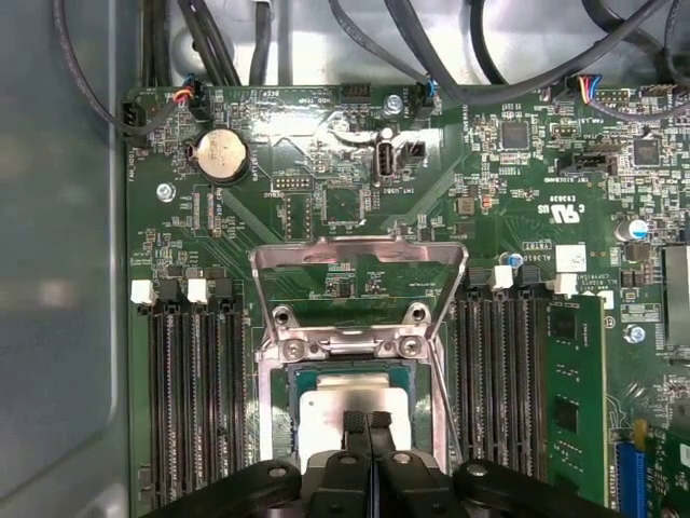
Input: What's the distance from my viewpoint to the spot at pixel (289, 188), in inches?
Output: Somewhere near 6.9 inches.
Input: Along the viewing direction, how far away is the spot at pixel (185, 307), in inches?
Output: About 6.6 inches.
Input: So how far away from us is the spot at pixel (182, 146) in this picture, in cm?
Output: Around 17.5 centimetres.
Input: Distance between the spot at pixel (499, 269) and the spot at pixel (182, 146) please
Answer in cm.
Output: Roughly 13.5 centimetres in a straight line.
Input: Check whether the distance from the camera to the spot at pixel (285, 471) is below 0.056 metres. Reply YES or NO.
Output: NO
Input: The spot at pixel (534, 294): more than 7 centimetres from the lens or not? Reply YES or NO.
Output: YES
